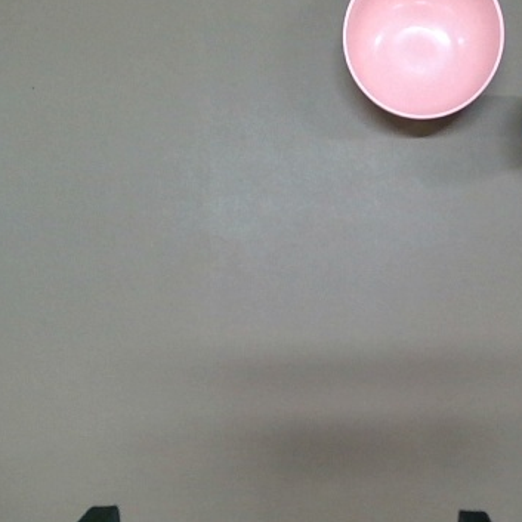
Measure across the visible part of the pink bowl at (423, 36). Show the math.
Real span ≈ 13.6 cm
Edge pixels: (343, 38), (503, 38)
Span in the image = 503 − 343 = 160 px
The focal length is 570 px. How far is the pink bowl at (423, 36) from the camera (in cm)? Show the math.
Distance from the camera = focal length × real span / span in the image = 570 × 13.6 / 160 = 48.5 cm
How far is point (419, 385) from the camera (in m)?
0.564
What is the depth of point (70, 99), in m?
0.541
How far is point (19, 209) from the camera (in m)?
0.552
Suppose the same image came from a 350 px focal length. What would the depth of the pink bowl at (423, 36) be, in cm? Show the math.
Distance from the camera = focal length × real span / span in the image = 350 × 13.6 / 160 = 29.8 cm
